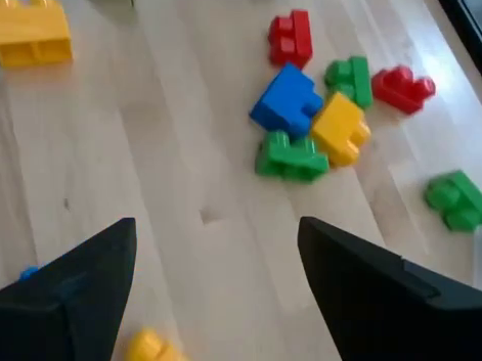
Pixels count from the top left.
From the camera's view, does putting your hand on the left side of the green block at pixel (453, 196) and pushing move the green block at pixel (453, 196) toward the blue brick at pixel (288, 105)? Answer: No.
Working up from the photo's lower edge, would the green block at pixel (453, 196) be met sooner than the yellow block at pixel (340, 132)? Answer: Yes.
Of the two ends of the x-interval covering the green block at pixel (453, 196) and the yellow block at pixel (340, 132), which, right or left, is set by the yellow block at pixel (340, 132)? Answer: Left.
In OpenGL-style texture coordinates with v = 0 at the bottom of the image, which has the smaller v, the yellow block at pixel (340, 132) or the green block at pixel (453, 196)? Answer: The green block.
